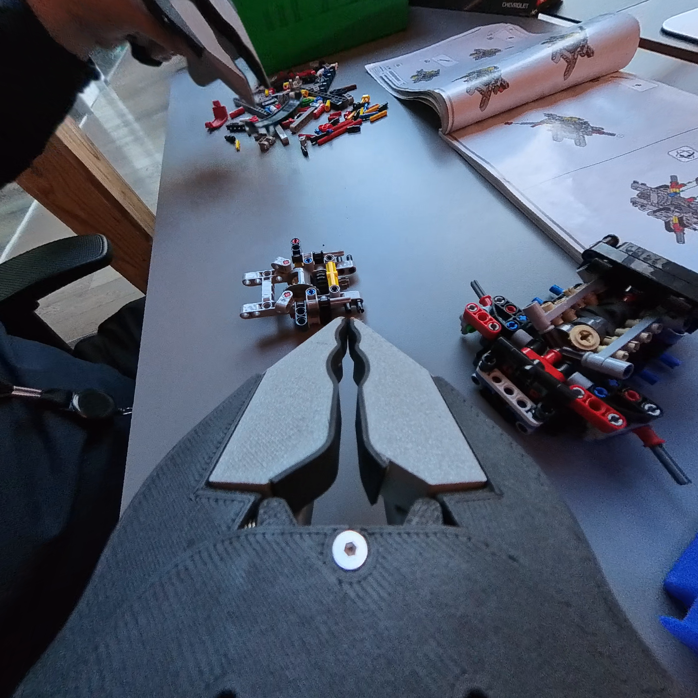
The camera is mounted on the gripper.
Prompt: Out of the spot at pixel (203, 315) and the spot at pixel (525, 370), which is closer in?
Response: spot at pixel (525, 370)

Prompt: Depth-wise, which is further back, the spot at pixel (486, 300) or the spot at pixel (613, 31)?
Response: spot at pixel (613, 31)

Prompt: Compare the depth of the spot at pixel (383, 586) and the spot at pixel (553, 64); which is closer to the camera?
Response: spot at pixel (383, 586)

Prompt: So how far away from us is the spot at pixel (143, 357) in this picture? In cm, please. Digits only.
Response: 23.5

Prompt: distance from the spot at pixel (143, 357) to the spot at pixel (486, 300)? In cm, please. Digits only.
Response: 25.7

